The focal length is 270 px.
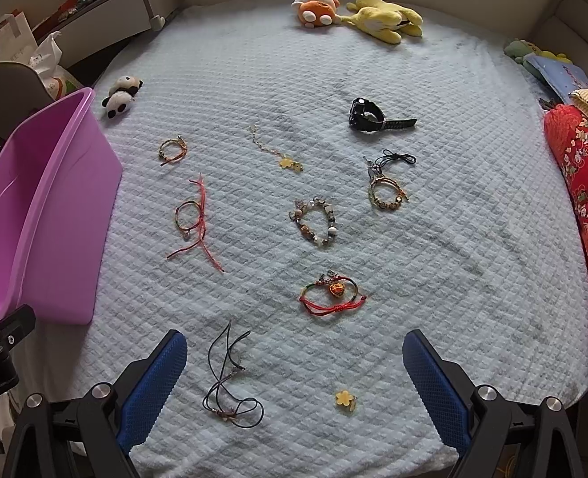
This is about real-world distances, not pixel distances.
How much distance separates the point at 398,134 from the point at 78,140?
0.526 m

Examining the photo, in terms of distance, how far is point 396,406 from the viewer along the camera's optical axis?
0.279 m

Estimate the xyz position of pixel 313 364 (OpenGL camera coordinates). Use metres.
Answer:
(0.024, -0.151, -0.305)

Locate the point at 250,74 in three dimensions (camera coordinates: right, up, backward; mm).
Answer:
(-96, 374, -535)

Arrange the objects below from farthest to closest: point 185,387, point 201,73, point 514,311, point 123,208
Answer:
point 201,73 → point 123,208 → point 514,311 → point 185,387

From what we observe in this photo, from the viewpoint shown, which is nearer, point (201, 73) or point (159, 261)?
point (159, 261)

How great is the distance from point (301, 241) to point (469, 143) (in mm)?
408

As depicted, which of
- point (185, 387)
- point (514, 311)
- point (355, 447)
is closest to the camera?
point (355, 447)

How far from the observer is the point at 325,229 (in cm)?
37.9

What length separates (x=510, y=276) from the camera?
0.343m

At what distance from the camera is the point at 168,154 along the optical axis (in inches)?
17.56

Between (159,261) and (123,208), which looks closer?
(159,261)

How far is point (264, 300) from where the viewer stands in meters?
0.336

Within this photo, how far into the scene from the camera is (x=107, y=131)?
0.491 metres

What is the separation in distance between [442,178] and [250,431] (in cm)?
48.0

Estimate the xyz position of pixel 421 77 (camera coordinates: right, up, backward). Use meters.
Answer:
(0.313, 0.413, -0.545)

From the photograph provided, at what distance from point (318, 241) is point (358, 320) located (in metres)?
0.117

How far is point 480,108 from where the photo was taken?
1.680 ft

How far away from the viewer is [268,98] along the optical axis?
49.3 centimetres

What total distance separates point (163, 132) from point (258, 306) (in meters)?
0.391

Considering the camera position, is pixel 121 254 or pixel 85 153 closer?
pixel 85 153

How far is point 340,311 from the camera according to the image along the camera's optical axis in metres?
0.332

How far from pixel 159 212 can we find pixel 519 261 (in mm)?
608
